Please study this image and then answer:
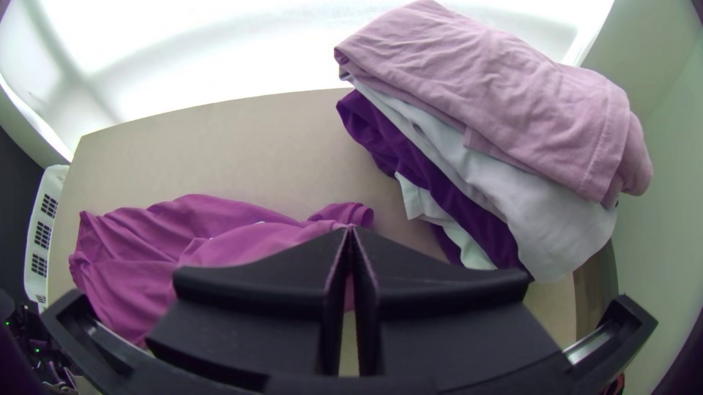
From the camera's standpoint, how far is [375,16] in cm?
39.9

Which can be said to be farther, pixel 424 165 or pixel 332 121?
pixel 332 121

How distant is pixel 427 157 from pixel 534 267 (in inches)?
5.47

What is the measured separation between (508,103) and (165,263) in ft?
1.463

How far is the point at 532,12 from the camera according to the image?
1.164ft

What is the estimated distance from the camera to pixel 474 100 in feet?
0.582

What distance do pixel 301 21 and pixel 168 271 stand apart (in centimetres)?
47.0

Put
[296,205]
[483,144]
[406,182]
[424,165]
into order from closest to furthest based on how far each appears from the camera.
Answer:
[483,144] → [424,165] → [406,182] → [296,205]

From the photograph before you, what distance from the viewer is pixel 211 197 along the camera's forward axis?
0.301 m

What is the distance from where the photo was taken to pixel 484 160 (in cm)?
18.6

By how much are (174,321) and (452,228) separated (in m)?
0.283

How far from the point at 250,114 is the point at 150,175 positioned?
0.232 metres

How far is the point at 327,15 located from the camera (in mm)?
395

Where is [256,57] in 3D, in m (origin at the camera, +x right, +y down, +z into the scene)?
(-0.196, -0.226, 0.454)

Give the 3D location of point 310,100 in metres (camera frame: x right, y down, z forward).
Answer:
(-0.073, -0.115, 0.419)

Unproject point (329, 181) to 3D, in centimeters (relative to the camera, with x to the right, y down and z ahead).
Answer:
(-3.2, 2.0, 34.4)

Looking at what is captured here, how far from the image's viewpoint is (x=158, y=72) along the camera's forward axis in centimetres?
42.9

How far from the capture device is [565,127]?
0.433 ft

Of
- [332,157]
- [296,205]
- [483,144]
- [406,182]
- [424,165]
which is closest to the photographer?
[483,144]

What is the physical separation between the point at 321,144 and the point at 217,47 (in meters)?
0.312

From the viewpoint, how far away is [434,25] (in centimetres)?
21.2

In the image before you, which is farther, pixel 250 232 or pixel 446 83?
pixel 250 232

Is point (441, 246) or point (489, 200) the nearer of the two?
point (489, 200)
